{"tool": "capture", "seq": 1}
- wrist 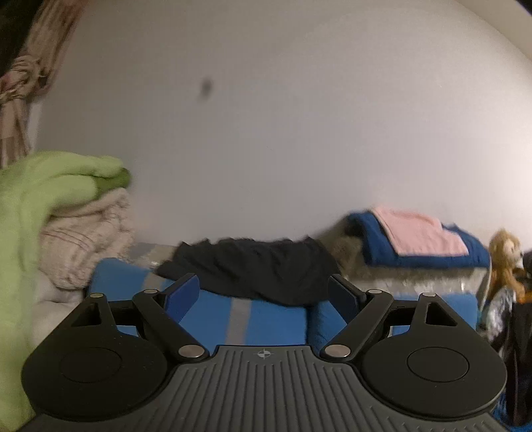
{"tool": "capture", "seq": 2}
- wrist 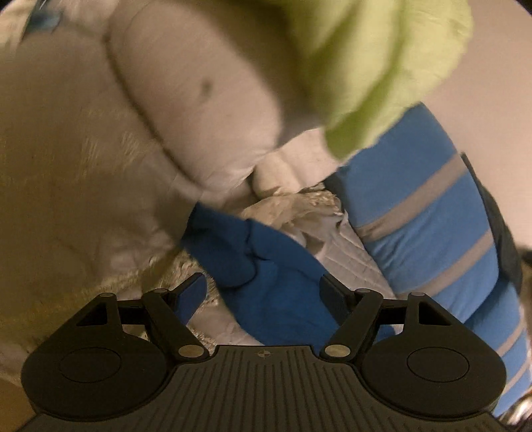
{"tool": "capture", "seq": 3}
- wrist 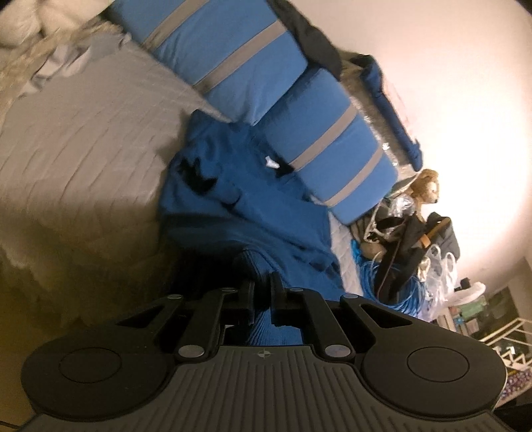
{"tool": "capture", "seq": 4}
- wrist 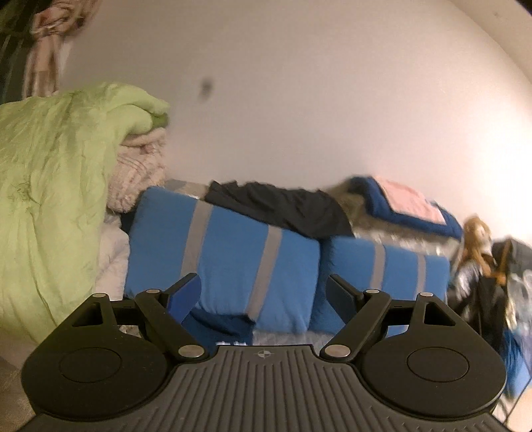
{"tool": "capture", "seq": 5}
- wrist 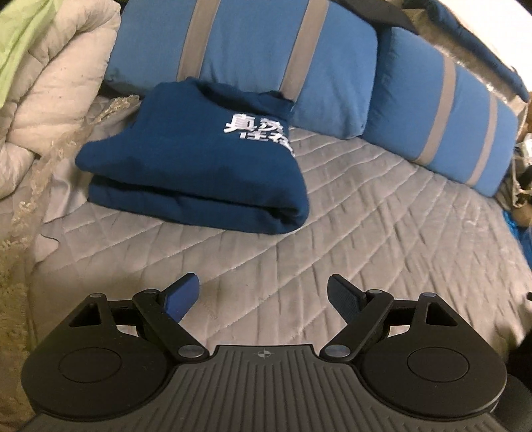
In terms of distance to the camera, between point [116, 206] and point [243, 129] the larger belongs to point [243, 129].
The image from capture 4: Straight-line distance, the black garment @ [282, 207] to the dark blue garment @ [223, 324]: 378 millimetres.
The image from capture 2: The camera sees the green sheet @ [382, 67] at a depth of 132 millimetres.
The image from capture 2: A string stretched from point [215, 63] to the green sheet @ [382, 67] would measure 131 millimetres.
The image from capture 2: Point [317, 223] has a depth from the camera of 356 millimetres.
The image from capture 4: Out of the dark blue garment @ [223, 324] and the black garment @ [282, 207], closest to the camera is the dark blue garment.
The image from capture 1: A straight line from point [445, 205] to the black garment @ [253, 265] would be 815 millimetres long.
